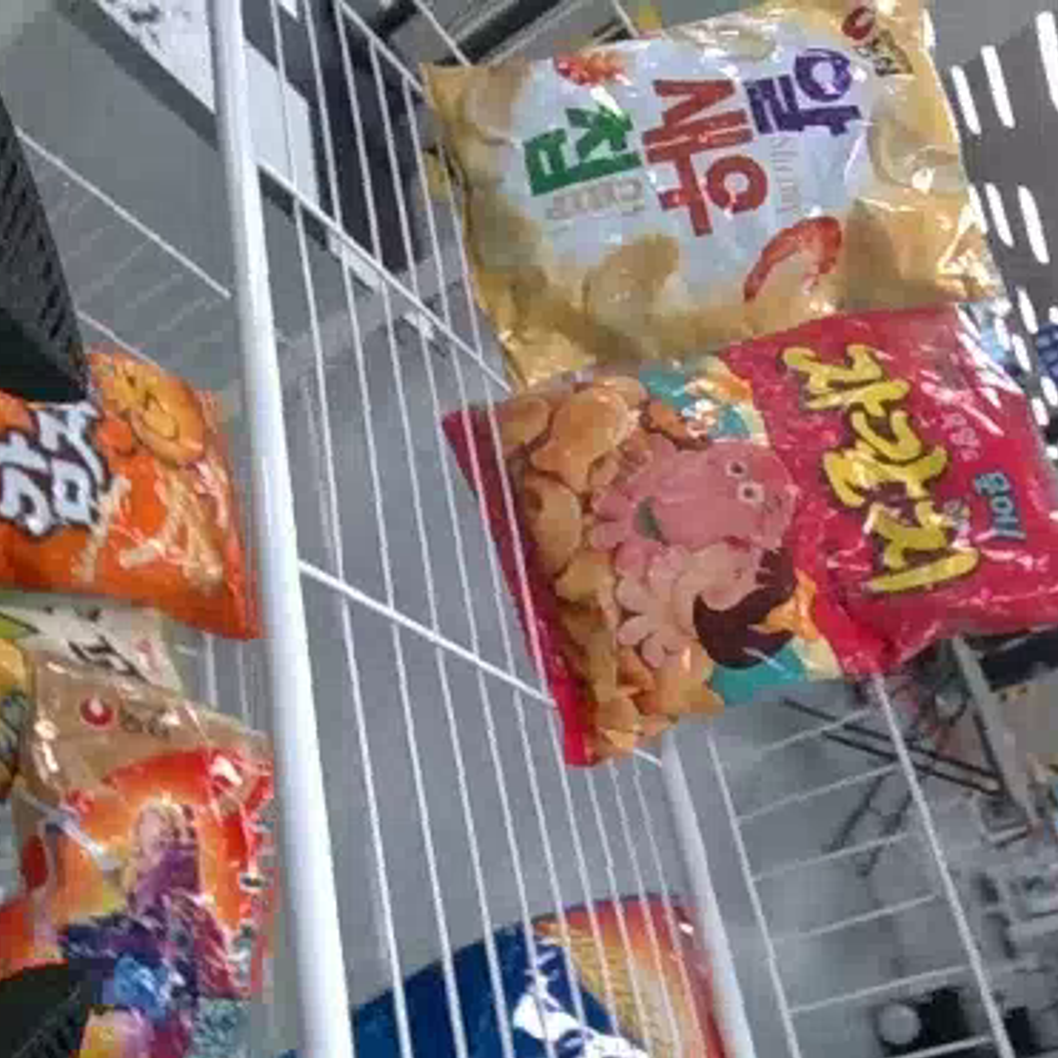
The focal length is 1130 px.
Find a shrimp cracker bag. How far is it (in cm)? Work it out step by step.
Position in the image: (680, 192)
Edge pixels: (470, 230), (954, 134)
Apparent span = √((954 − 470)² + (230 − 134)²) = 493 px
Physical span ≈ 22.8 cm
Depth = focal length × physical span ÷ apparent span = 1130 × 22.8 ÷ 493 = 52.3 cm
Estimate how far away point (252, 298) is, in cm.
33.3
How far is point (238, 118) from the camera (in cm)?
36.3
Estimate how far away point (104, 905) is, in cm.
44.8
